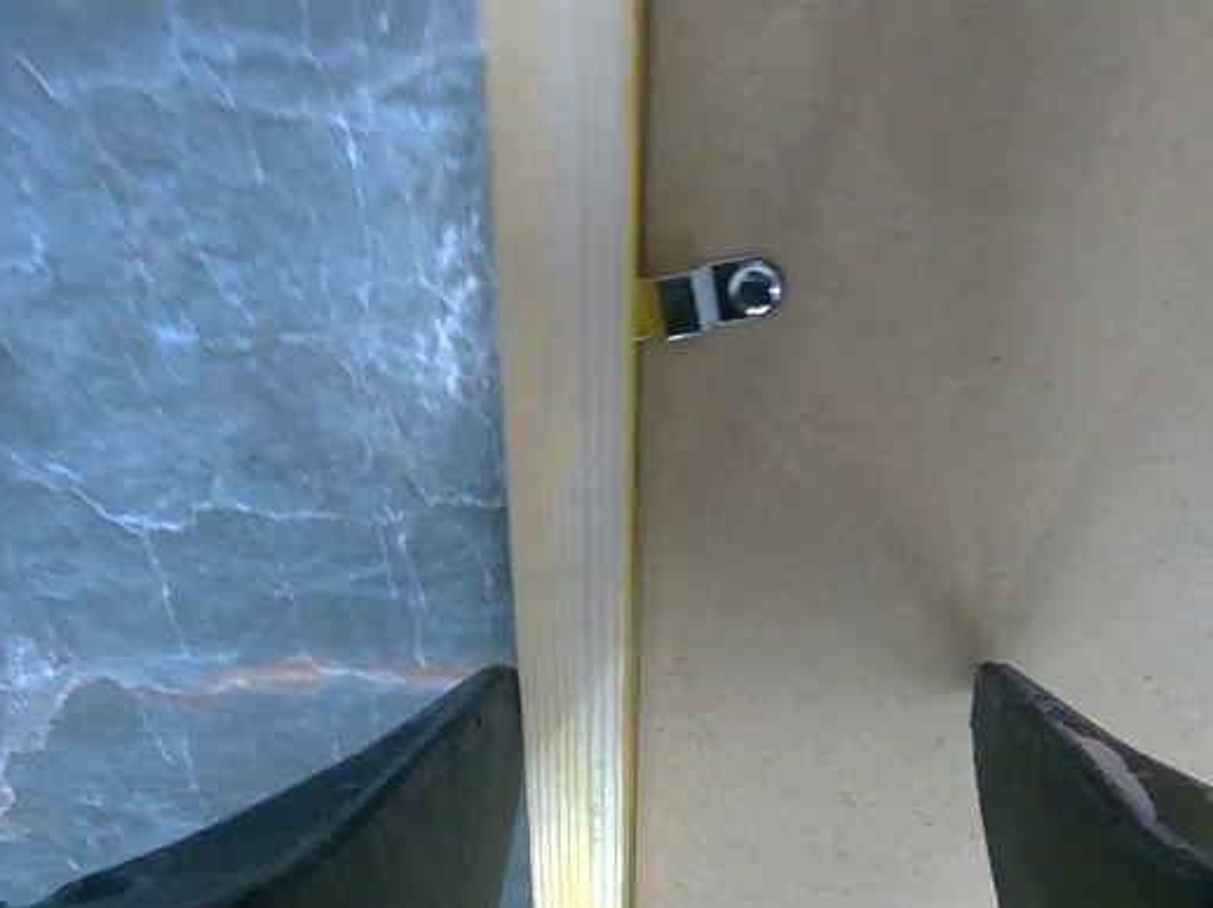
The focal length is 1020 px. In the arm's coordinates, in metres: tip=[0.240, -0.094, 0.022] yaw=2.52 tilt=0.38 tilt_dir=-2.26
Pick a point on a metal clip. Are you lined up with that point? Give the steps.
Metal clip: at (726, 292)
Spot straight below the gripper: (745, 643)
Gap right in the image ≈ -0.002 m
Gap up in the image ≈ 0.056 m
Image right, in the arm's axes = (cos(yaw), sin(yaw)) = (cos(2.52), sin(2.52)) = (-0.813, 0.582)
Image up, in the arm's axes = (-sin(yaw), cos(yaw)) = (-0.582, -0.813)
Move = gap right × image right + gap up × image up = -0.002 × (-0.813, 0.582) + 0.056 × (-0.582, -0.813) = (-0.031, -0.047) m
New position = tip + move = (0.240, -0.094) + (-0.031, -0.047) = (0.209, -0.141) m
Length of the move = √((-0.031)² + (-0.047)²) = 0.056 m
Lined up (within 0.02 m)? 0.056 ≥ 0.02, so no
